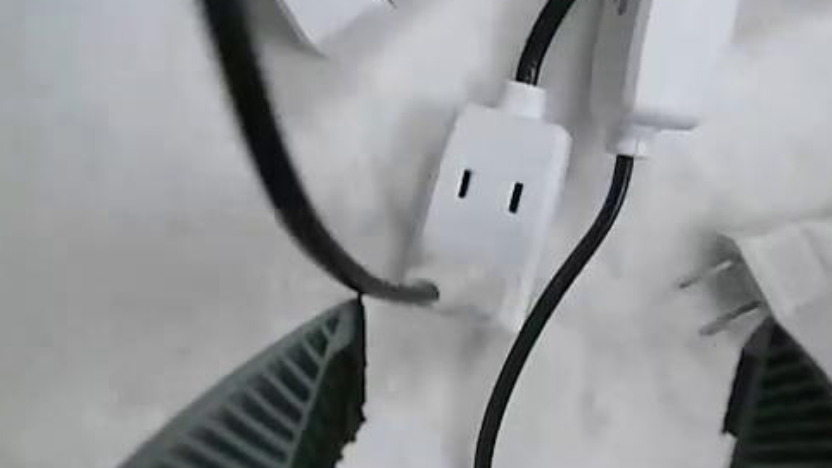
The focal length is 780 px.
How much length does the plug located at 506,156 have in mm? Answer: Around 54 millimeters
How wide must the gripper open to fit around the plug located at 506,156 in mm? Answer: Around 28 millimeters
